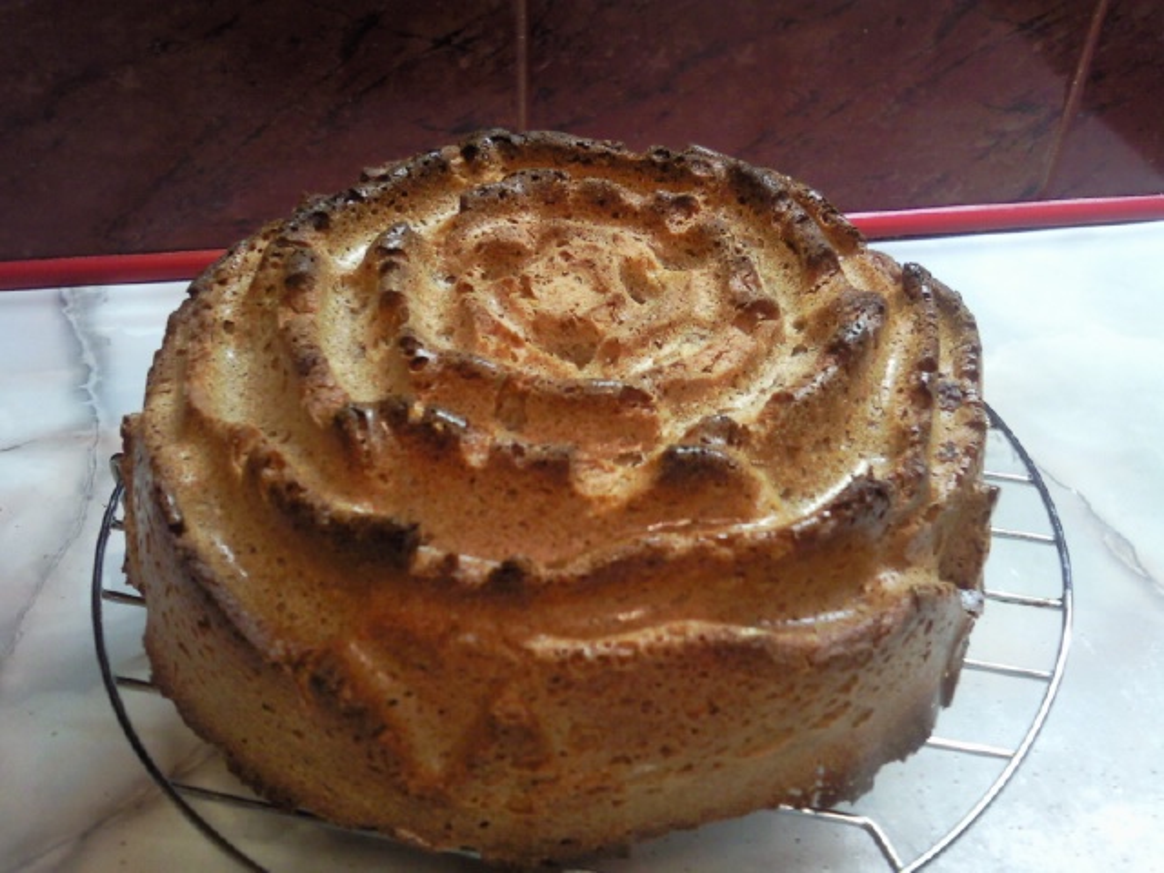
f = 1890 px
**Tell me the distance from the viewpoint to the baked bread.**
About 527 millimeters

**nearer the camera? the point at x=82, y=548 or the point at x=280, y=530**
The point at x=280, y=530

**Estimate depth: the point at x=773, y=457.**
About 548 millimeters

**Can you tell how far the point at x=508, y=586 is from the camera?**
About 508 millimeters

